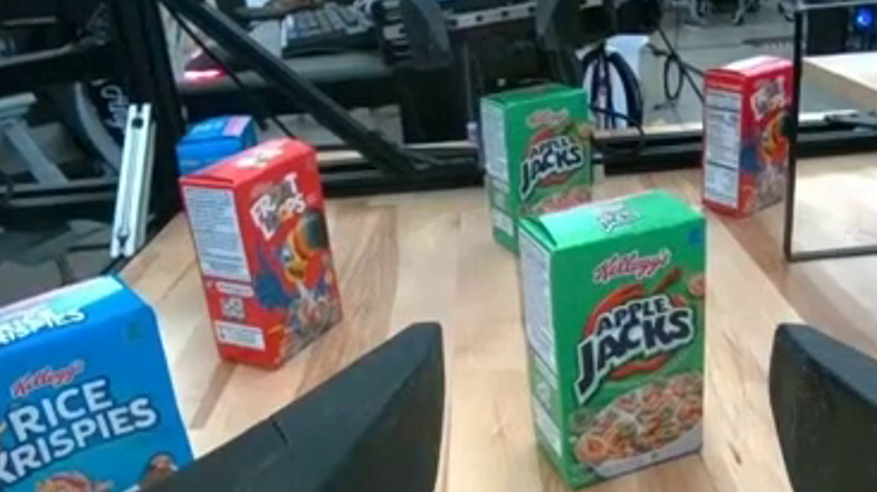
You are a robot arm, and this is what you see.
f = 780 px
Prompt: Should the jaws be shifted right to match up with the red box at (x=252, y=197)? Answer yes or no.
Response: No.

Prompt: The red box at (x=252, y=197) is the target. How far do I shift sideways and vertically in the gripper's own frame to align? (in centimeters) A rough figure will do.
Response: In the gripper's frame, pointing the fingers straight at the red box at (x=252, y=197) calls for a shift of 17 cm to the left and 8 cm down.

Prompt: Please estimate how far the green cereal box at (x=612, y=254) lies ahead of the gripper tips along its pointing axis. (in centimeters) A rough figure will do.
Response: 20 cm in the pointing direction.

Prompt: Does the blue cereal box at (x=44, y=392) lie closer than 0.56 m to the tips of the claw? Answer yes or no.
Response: Yes.

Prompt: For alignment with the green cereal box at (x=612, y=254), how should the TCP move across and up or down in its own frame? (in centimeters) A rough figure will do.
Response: The gripper should go 2 cm to the right and 7 cm down.

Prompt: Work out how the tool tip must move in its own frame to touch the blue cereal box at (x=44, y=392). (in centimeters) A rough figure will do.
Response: Measured from the fingertips in gripper coordinates, the blue cereal box at (x=44, y=392) lies 18 cm to the left, 9 cm down and 13 cm forward.

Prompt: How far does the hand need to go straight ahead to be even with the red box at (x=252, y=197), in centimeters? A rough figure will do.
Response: About 32 cm, forward only.

